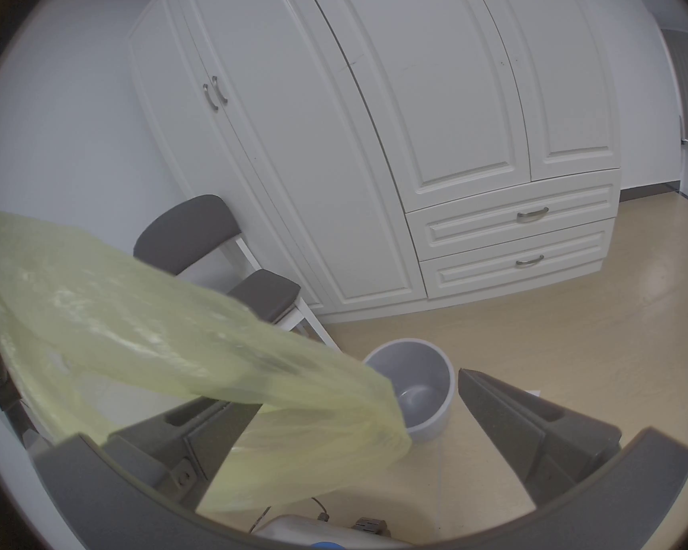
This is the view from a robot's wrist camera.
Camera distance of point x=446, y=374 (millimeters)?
402 mm

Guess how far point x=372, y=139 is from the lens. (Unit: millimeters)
485 mm

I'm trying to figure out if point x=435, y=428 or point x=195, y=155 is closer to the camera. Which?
point x=435, y=428

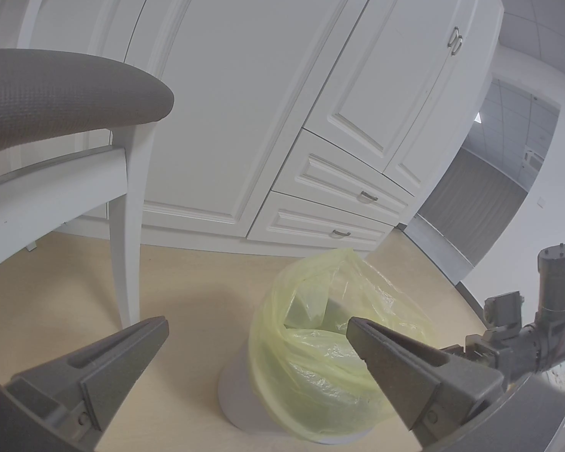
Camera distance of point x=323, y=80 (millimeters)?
390 mm

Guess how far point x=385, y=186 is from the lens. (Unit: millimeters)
734 mm

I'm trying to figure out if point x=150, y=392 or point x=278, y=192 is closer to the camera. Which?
point x=150, y=392

